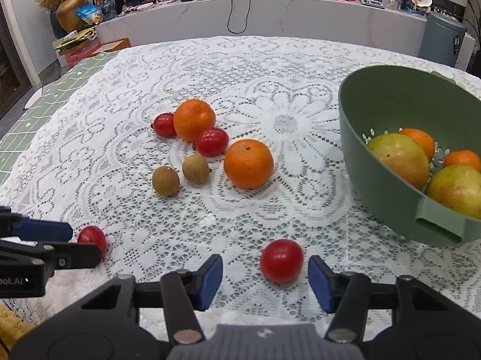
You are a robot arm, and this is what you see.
Measure the width of the red cherry tomato at pixel <282, 257> from the image. Report lengths in centimeters. A rough figure will do. -> About 3 cm
I'd like the distance from the camera to the red cherry tomato at pixel <282, 257>. Report lengths in centimeters. A rough figure will do. -> About 18 cm
Estimate how far from the lens the grey bin is. Report lengths in centimeters. A rough figure will do. -> About 99 cm
How far from the grey bin at pixel <444, 32> is the red cherry tomato at pixel <282, 257> in centimeters? A rough figure will do. -> About 160 cm
